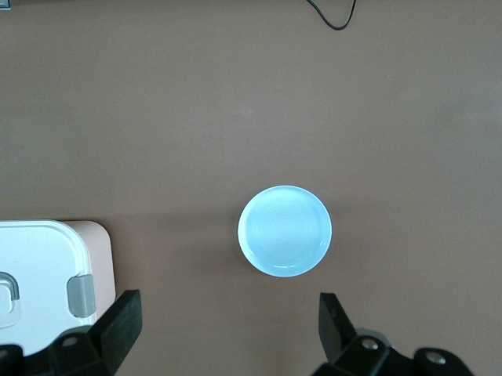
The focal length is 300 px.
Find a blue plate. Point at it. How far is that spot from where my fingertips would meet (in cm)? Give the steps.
Where the fingertips would meet: at (233, 299), depth ~ 16.4 cm
Blue plate: at (285, 223), depth ~ 60.8 cm
Forward = object depth - fingertip depth = 60.8 - 16.4 = 44.4 cm
Right of the fingertips ~ 7.5 cm
Down from the fingertips ~ 0.9 cm
Distance = sqrt(forward**2 + right**2 + down**2) = sqrt(44.4**2 + 7.5**2 + 0.9**2) = 45.0 cm
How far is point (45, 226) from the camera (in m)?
0.455
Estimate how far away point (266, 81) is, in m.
0.589
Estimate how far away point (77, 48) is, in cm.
58.2
